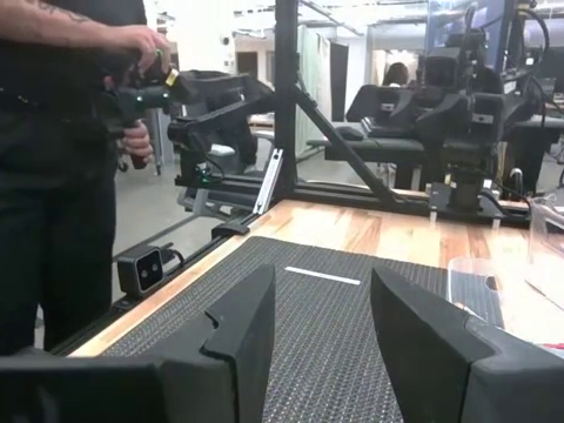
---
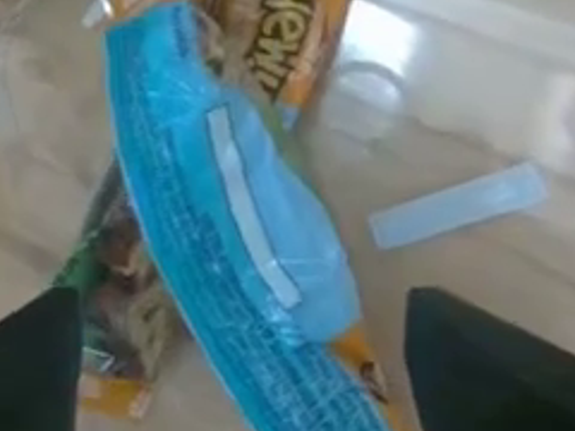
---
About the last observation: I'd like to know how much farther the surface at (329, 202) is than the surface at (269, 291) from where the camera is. The surface at (329, 202) is more remote from the camera than the surface at (269, 291) by 37mm.
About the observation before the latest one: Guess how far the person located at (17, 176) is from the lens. Measured from the camera, the person located at (17, 176) is 591mm away.
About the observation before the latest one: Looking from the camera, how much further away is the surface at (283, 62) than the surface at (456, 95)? The surface at (283, 62) is farther from the camera than the surface at (456, 95) by 223mm.
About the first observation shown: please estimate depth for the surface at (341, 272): Seen from the camera, the surface at (341, 272) lies at a depth of 521mm.
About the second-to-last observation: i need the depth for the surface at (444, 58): The depth of the surface at (444, 58) is 536mm.
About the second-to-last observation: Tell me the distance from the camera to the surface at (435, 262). Seen from the camera, the surface at (435, 262) lies at a depth of 551mm.
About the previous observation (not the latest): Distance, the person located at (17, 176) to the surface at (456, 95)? The direct distance between the person located at (17, 176) and the surface at (456, 95) works out to 662mm.
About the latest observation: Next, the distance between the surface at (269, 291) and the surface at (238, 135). The vector from the surface at (269, 291) to the surface at (238, 135) has a length of 32mm.
